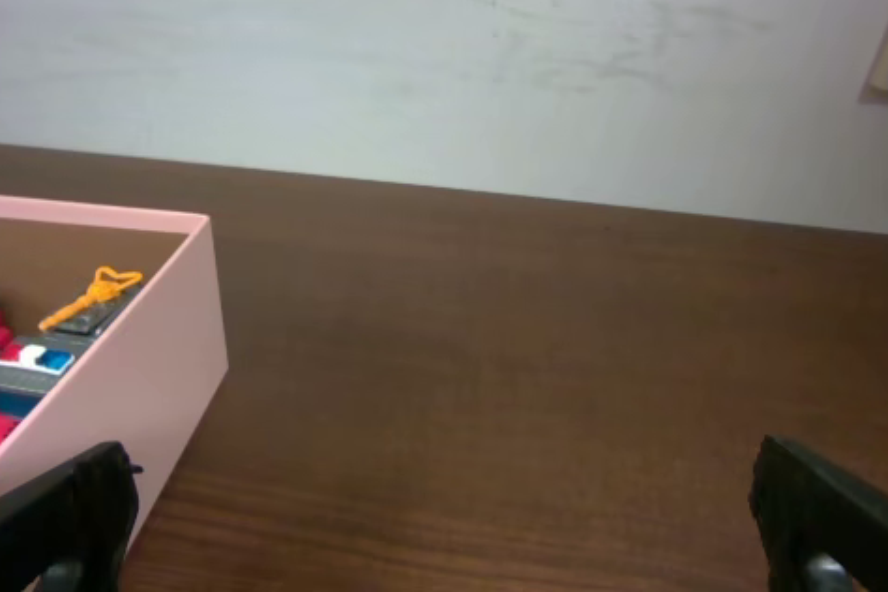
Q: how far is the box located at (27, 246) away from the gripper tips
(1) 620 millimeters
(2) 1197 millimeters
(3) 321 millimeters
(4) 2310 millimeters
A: (3) 321 millimeters
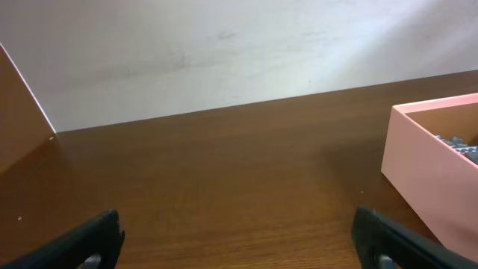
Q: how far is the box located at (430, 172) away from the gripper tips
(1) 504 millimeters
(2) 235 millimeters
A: (2) 235 millimeters
